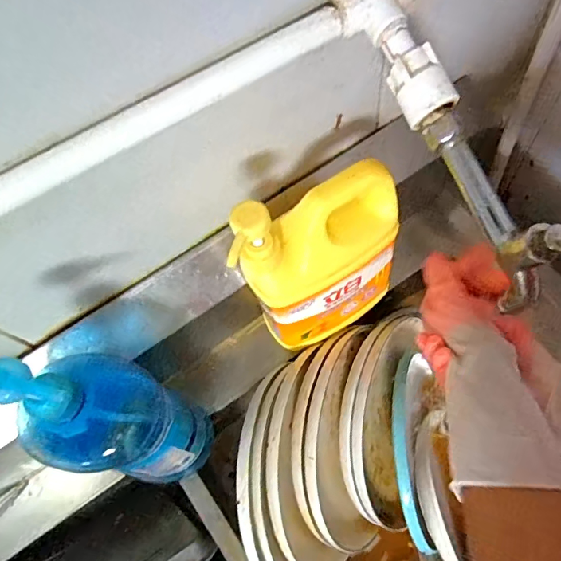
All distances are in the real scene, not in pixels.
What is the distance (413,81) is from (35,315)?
36.9cm

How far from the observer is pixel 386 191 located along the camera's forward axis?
419 millimetres

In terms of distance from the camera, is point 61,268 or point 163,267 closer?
point 61,268

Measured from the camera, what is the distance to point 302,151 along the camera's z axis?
0.49 metres

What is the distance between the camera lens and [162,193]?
428mm

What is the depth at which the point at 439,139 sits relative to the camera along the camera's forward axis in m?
0.36

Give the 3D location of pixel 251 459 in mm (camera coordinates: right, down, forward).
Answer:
(-30, 192, 491)

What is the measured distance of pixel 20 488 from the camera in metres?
0.58

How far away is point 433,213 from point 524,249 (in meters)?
0.35

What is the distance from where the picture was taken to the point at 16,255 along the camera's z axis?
377mm

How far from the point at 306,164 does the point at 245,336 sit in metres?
0.23

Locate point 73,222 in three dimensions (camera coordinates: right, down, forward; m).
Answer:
(-0.152, -0.040, 0.384)

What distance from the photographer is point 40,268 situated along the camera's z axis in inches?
15.92

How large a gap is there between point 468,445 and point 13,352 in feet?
1.35

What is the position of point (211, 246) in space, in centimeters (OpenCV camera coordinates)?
(-6.7, -3.1, 50.4)

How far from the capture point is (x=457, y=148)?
13.74 inches

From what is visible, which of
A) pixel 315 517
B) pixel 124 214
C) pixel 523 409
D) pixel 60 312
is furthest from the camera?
pixel 315 517

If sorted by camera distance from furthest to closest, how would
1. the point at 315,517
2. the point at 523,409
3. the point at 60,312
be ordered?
1. the point at 315,517
2. the point at 60,312
3. the point at 523,409

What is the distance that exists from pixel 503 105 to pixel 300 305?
0.43 m

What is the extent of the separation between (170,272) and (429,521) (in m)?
0.42

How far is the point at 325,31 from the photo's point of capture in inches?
14.15

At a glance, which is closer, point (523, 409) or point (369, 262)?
point (523, 409)

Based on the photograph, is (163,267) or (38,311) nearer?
(38,311)
